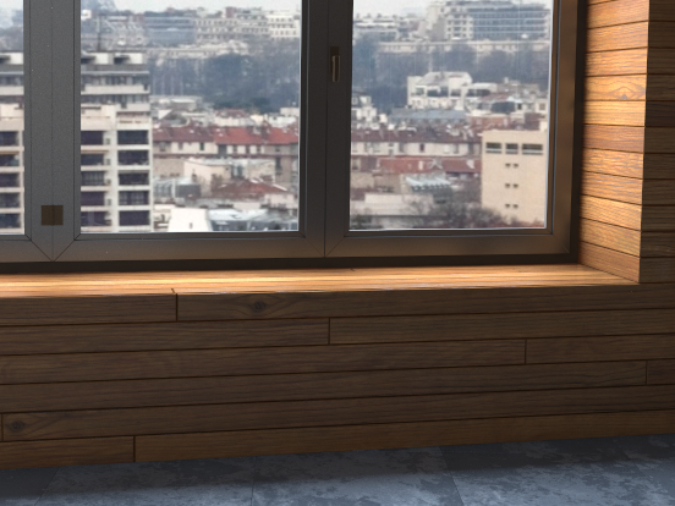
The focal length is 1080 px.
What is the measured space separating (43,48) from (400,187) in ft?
4.47

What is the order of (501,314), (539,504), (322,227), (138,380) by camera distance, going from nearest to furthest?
(539,504)
(138,380)
(501,314)
(322,227)

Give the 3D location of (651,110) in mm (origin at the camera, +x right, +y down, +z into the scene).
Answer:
(1058, -482, 3670)

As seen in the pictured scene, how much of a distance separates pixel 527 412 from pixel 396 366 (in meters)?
0.49

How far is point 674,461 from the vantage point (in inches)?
140

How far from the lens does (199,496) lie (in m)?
3.14

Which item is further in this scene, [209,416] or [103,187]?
[103,187]

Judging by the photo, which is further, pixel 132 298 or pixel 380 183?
pixel 380 183

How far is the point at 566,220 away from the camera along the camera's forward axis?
4.15 m

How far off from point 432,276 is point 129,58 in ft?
4.26

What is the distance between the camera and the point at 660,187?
12.2 ft

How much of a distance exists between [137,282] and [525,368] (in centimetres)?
132

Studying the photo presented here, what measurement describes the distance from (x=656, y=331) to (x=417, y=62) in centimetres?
126

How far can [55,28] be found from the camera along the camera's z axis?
3.61 meters

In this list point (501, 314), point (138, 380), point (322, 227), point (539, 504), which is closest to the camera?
point (539, 504)

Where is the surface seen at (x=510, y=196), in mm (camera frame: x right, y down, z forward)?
(651, -216, 4099)

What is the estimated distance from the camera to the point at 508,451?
3614 mm

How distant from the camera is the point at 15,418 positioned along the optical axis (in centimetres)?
331

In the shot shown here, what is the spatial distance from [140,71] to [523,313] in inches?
61.0

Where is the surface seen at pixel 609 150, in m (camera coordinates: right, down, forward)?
(0.98, -0.37, 3.92)

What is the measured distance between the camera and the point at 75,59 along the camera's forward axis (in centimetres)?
365

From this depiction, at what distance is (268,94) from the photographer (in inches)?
151

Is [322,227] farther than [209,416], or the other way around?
[322,227]
